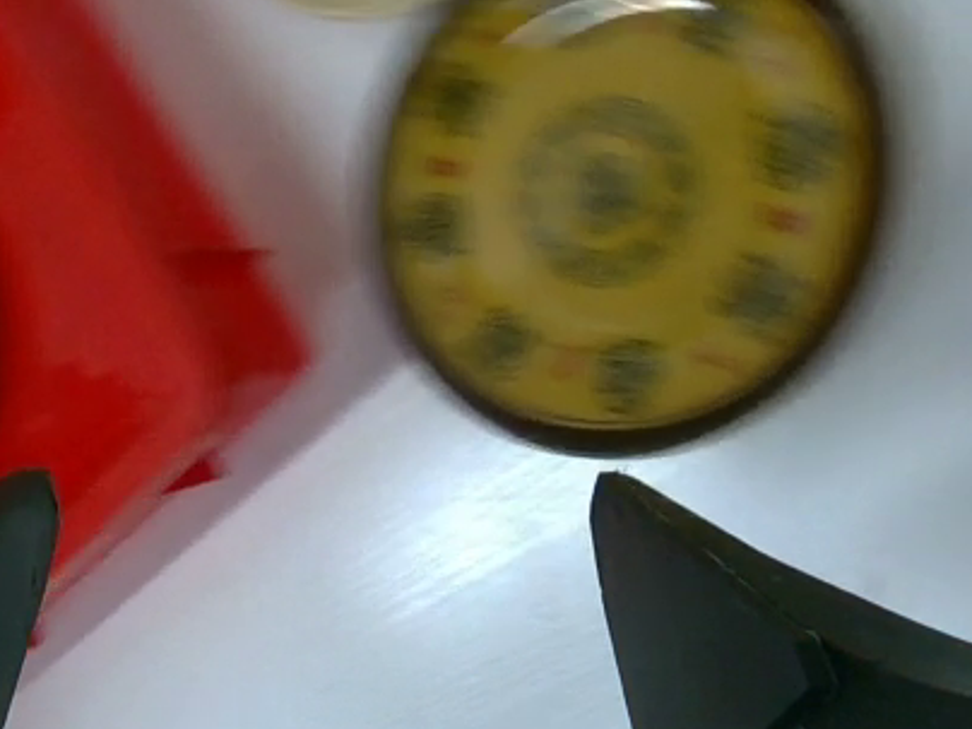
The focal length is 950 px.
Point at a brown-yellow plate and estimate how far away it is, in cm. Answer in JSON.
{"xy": [636, 162], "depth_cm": 27.0}
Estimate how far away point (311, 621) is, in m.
0.355
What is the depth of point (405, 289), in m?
0.305
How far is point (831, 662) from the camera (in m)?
0.077
